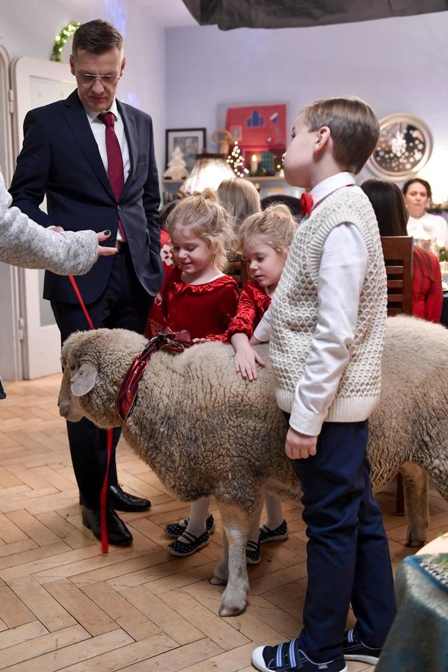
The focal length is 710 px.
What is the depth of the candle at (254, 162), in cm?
753.9
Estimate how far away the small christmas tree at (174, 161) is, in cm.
770.3
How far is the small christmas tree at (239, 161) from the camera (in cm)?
730.1
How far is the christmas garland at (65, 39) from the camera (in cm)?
564.5
